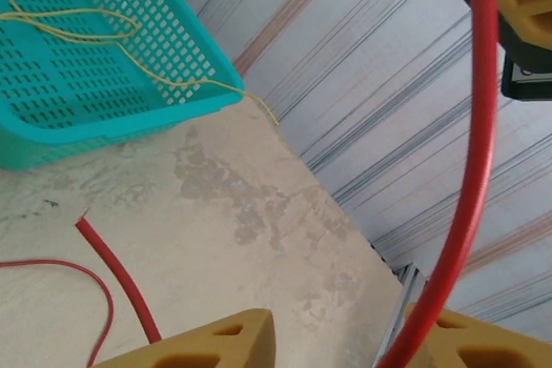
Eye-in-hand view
distance camera to the teal basket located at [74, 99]: 17 inches.
the teal basket left/right of gripper: Left.
